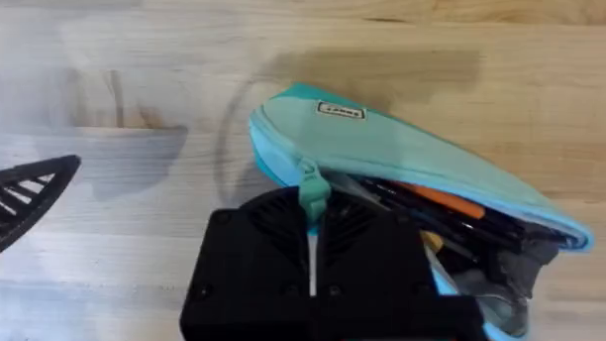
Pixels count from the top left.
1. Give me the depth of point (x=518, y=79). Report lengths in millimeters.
About 282 millimeters.
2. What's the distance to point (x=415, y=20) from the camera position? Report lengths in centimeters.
About 27.6 centimeters.
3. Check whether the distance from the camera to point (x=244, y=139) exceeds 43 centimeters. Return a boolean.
False
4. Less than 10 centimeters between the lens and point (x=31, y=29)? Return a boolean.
False
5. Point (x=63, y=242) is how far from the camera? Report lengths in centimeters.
About 31.4 centimeters.
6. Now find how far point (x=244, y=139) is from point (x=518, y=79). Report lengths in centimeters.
About 22.3 centimeters.
